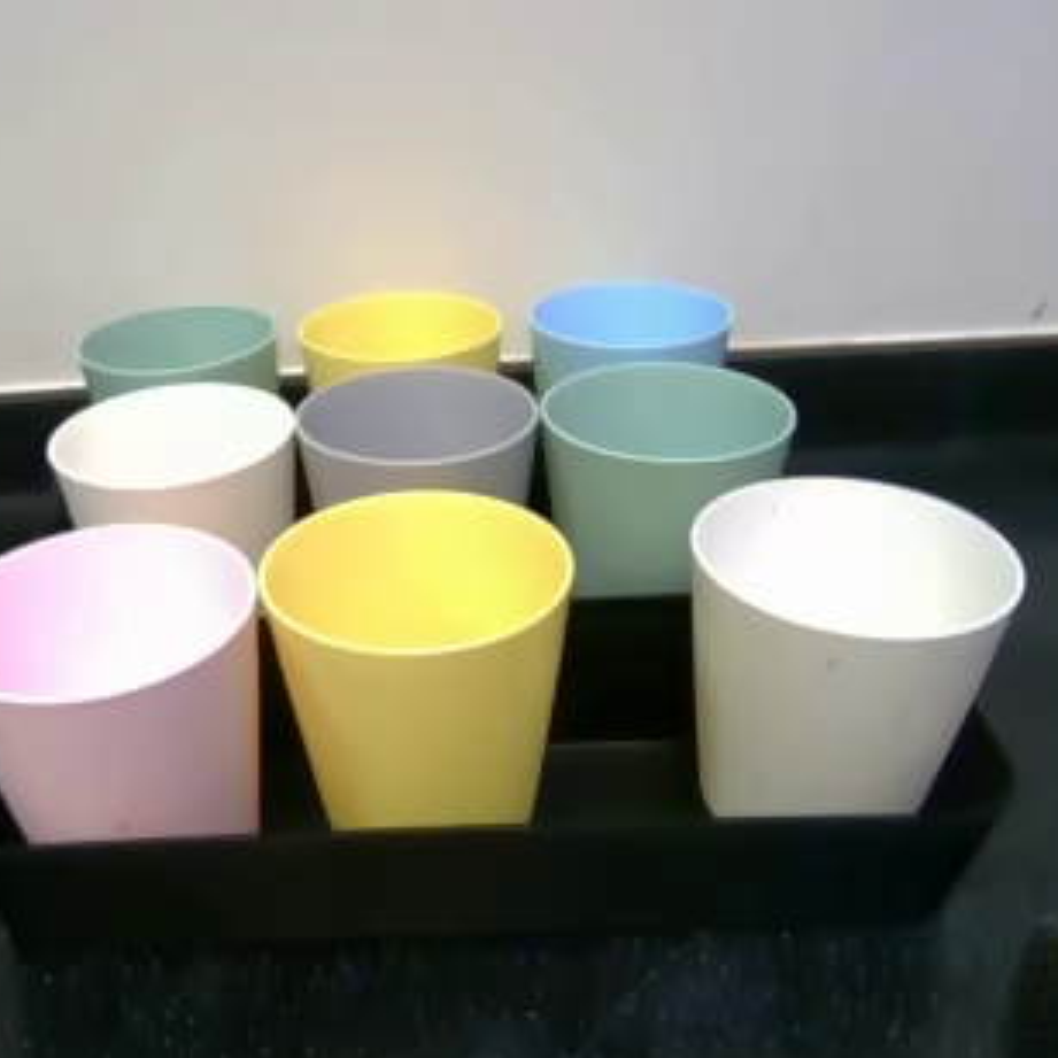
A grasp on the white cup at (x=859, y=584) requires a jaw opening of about 66 mm.
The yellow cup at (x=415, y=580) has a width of 65 mm.
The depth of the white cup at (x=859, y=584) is 296 mm.
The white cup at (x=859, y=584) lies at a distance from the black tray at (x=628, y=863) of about 98 mm.
